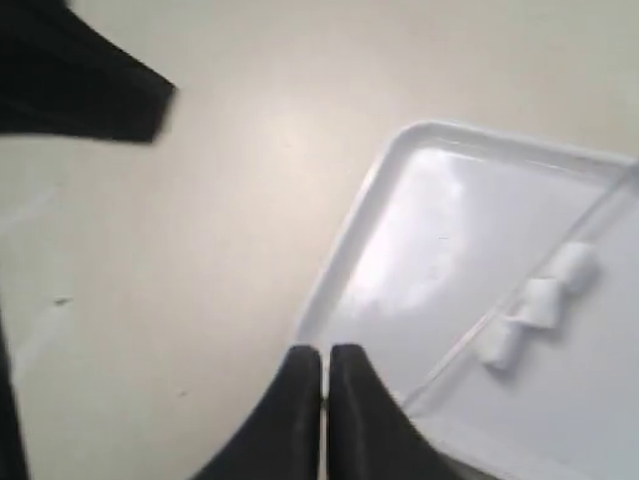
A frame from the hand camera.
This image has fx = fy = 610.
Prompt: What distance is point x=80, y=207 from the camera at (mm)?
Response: 496

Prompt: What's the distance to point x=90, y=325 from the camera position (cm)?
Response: 44.2

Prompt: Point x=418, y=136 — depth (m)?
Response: 0.423

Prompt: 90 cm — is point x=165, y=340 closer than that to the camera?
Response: Yes.

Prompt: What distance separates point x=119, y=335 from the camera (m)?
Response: 0.431

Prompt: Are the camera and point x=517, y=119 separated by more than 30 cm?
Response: Yes.

